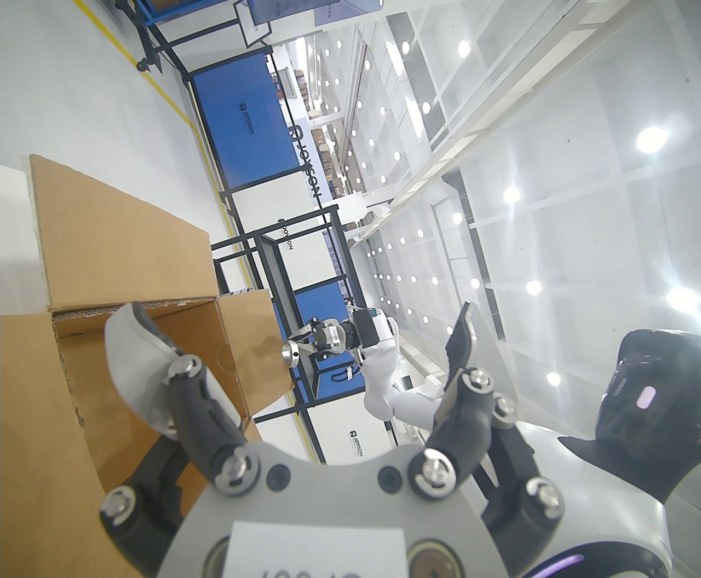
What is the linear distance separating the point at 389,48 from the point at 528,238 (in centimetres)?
424.2

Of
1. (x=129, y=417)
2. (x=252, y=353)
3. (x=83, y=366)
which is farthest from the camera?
(x=252, y=353)

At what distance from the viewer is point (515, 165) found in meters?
4.523

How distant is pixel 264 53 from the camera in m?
2.927

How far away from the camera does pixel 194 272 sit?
1.280 ft

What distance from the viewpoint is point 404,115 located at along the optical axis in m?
5.193

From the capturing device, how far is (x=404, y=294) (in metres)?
7.228

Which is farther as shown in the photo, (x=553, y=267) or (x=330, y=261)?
(x=553, y=267)

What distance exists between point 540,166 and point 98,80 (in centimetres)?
570.2

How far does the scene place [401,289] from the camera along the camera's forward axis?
723.9cm

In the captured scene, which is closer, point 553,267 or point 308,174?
point 308,174

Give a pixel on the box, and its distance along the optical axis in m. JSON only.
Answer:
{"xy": [199, 334], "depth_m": 0.467}

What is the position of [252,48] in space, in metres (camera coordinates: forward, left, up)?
(2.859, 0.956, 2.836)

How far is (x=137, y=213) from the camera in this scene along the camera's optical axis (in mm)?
281

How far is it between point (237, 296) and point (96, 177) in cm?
143.2

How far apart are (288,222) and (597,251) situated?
4.947 metres

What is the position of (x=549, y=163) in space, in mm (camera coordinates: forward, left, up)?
(4086, -3523, 2136)

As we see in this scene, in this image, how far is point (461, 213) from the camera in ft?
18.349
